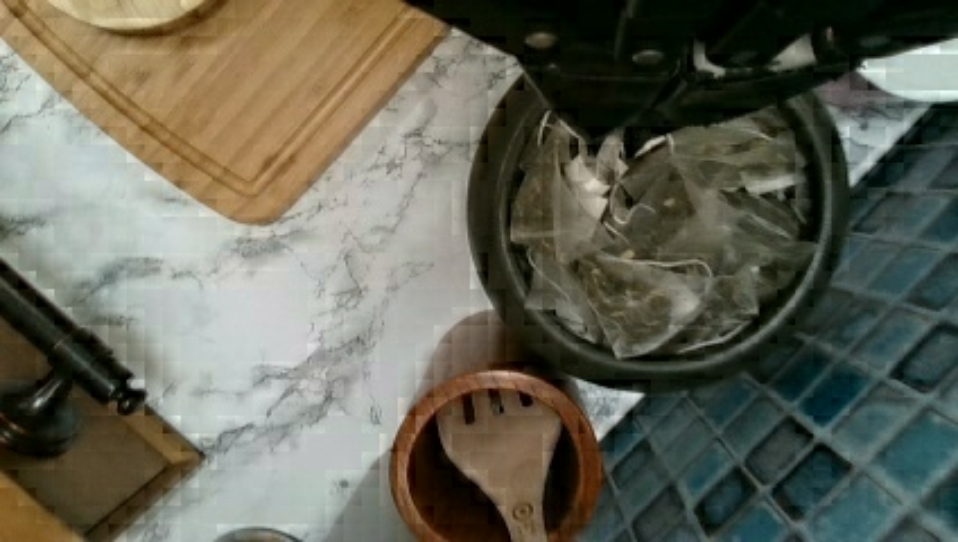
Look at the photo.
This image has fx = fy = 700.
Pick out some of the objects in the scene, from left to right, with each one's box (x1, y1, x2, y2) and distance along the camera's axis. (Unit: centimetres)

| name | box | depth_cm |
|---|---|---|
| wooden cutting board | [0, 0, 445, 224] | 40.6 |
| wooden tray | [0, 321, 201, 542] | 39.4 |
| black metal faucet | [0, 260, 147, 456] | 36.0 |
| brown wooden bowl | [391, 370, 603, 542] | 32.0 |
| slotted wooden spatula | [436, 391, 560, 542] | 34.3 |
| black round bowl | [468, 79, 850, 393] | 28.4 |
| white plate | [859, 41, 958, 102] | 32.8 |

